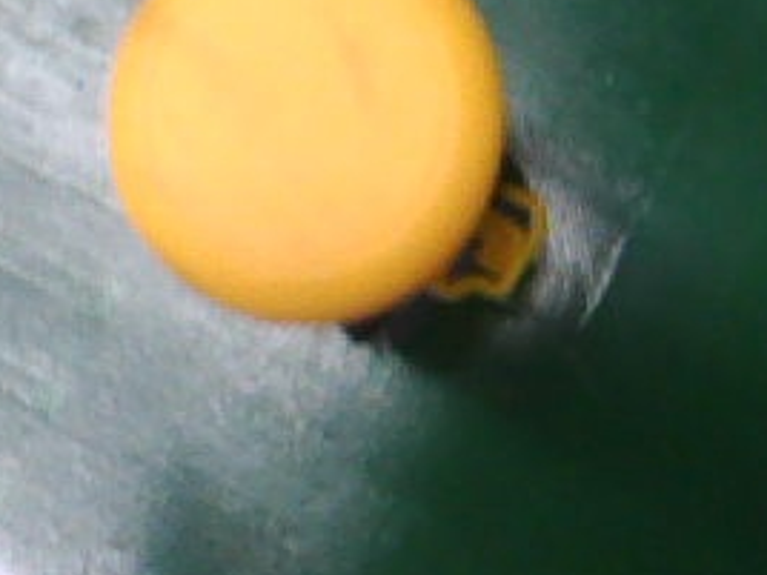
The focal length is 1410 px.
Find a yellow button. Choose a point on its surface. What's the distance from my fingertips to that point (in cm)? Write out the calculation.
Where the fingertips would meet: at (373, 537), depth ≈ 11.7 cm
Yellow button: at (304, 81), depth ≈ 13.2 cm
Ahead = object depth - fingertip depth = 13.2 - 11.7 = 1.5 cm
Right of the fingertips ≈ -0.6 cm
Down from the fingertips ≈ -3.8 cm
Total distance = √(ahead² + right² + down²) = √(1.5² + (-0.6)² + (-3.8)²) = 4.1 cm
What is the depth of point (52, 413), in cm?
20.4
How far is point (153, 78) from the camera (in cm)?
13.5
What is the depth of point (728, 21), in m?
0.20
